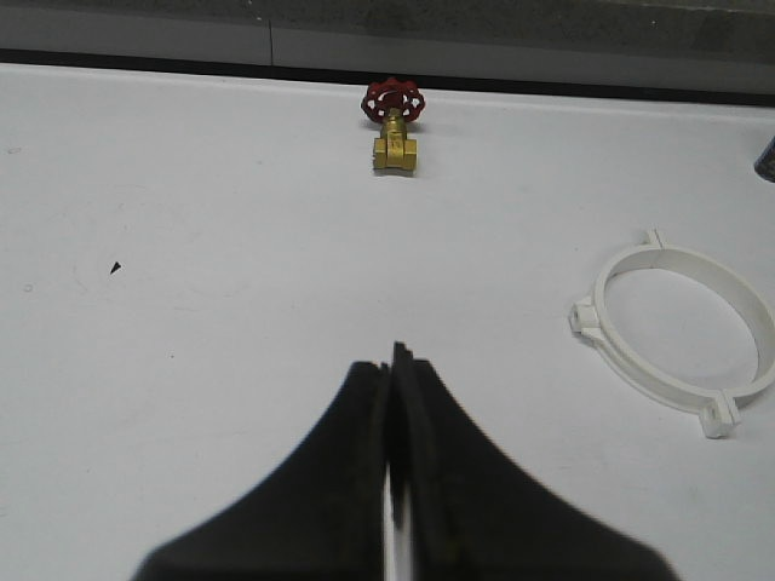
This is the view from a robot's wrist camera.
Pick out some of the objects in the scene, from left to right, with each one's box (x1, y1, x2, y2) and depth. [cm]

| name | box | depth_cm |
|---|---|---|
| black object | [134, 363, 389, 581] | 6.7 |
| brass valve with red handle | [361, 77, 425, 171] | 49.5 |
| black object | [390, 344, 677, 581] | 6.7 |
| white plastic ring | [570, 230, 775, 438] | 34.5 |

